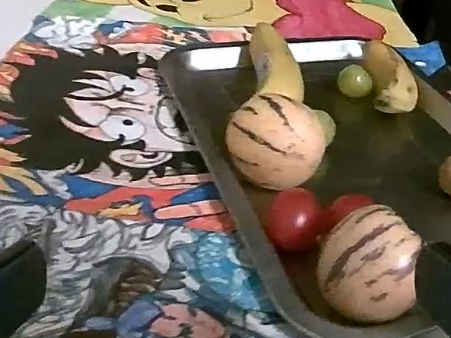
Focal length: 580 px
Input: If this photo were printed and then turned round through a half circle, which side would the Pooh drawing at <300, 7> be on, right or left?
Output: Left.
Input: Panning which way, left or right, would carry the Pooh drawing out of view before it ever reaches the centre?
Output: Left.
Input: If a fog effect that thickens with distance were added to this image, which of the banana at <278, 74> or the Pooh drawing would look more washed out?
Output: The Pooh drawing.
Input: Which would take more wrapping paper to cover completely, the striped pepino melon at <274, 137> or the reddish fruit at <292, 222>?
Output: The striped pepino melon.
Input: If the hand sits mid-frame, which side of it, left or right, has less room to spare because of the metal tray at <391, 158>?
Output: Right.
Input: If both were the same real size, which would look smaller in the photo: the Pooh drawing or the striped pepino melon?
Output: The Pooh drawing.
